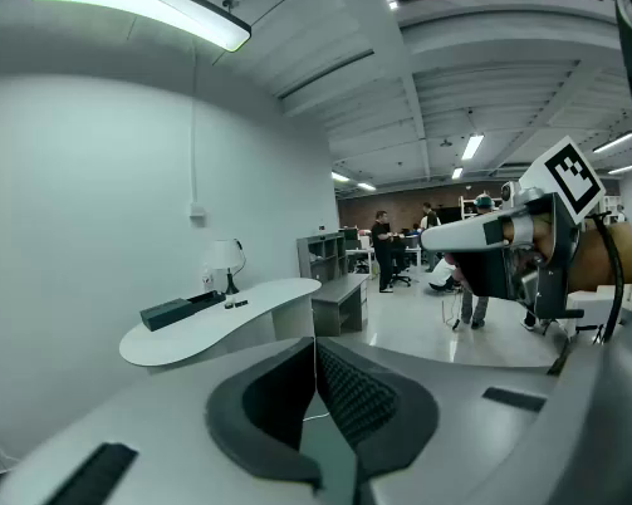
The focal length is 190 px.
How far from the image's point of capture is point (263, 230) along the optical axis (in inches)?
62.09

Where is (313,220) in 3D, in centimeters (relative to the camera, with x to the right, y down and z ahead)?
(-2.9, -37.6, 219.2)

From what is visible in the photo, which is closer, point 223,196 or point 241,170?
point 223,196

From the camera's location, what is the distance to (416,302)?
2915 mm

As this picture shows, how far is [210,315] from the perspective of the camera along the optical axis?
2.835 feet

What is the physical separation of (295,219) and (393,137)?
2435mm

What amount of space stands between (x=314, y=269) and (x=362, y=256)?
2701 mm

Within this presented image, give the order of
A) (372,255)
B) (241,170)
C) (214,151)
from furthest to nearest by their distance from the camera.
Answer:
(372,255) > (241,170) > (214,151)

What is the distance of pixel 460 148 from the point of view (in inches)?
121.65

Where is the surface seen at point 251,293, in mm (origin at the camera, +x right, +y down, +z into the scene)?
(-419, 270, 1192)

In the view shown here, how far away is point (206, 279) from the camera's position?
1.107m

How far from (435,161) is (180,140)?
16.663ft

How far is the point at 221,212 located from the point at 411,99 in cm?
215.0

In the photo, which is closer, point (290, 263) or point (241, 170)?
point (241, 170)

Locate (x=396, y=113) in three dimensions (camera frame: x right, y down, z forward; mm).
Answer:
(1095, -1869, 2105)

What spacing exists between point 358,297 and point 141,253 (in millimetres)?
2180

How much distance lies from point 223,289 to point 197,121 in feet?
4.015

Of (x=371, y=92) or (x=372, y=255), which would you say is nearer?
(x=371, y=92)

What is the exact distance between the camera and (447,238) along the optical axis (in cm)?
14.9

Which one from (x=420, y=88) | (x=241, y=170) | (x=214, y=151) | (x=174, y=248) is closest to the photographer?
(x=174, y=248)

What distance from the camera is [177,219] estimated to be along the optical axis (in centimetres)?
99.6

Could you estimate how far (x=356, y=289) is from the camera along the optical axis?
2198 millimetres

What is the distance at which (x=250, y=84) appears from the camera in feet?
4.456
